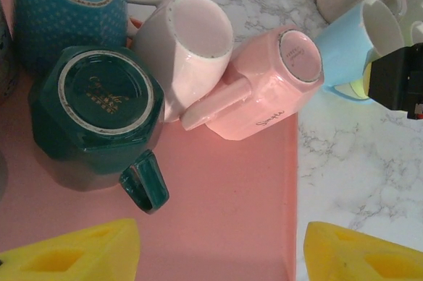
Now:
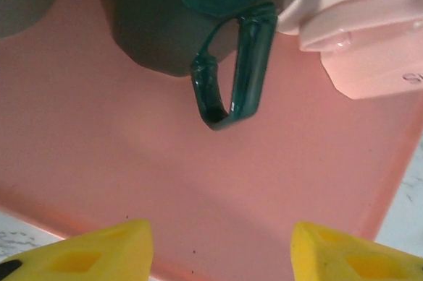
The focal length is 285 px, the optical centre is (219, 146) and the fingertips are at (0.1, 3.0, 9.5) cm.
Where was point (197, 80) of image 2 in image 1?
[127, 188]
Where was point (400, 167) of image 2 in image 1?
[293, 169]
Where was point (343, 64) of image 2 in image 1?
[220, 125]
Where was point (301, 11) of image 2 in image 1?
[175, 112]
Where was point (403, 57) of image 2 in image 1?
[248, 116]
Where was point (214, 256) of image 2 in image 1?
out of view
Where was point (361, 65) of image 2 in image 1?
[230, 124]
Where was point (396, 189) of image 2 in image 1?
[296, 185]
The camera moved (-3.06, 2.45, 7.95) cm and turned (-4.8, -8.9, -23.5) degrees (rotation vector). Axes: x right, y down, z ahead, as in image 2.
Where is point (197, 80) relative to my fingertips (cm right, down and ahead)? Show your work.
In image 1: (127, 188)
Lens distortion: small
Without the rotation = (127, 188) rotated by (4.8, 8.9, 23.5) degrees = (169, 134)
Shift in y = 134 − 80 = 54 px
Pixels from centre = 134 − 146 = -12 px
Depth = (focal length × move down − pixels from centre × move ahead) ÷ shift = (285 × 2.45 − (-12) × 7.95) ÷ 54 = (698.25 − (-95.4)) ÷ 54 = 793.65 ÷ 54 = 14.7 cm
Right of the camera = (x − centre x) × depth ÷ focal length = (197 − 219) × 14.7 ÷ 285 = -1.1 cm
Down from the camera = (y − centre y) × depth ÷ focal length = (80 − 146) × 14.7 ÷ 285 = -3.4 cm
Offset = (right, down, depth) − fingertips = (-1.1, -3.4, 14.7) − (0.1, 3.0, 9.5) = (-1.2, -6.4, 5.2) cm
Is that point where the fingertips would close? no
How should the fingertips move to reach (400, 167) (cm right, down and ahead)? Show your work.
In image 1: (293, 169)
Lens distortion: small
Without the rotation = (293, 169) rotated by (4.8, 8.9, 23.5) degrees = (329, 184)
Shift in x = 329 − 400 = -71 px
Pixels from centre = 329 − 219 = 110 px
Depth = (focal length × move right − pixels from centre × move ahead) ÷ shift = (285 × (-3.06) − 110 × 7.95) ÷ (-71) = (-872.1 − 874.5) ÷ (-71) = -1746.6 ÷ (-71) = 24.6 cm
Right of the camera ≈ 15.8 cm
Down from the camera ≈ 1.9 cm
Offset = (right, down, depth) − fingertips = (15.8, 1.9, 24.6) − (0.1, 3.0, 9.5) = (15.7, -1.1, 15.1) cm
Is that point where the fingertips would close? no
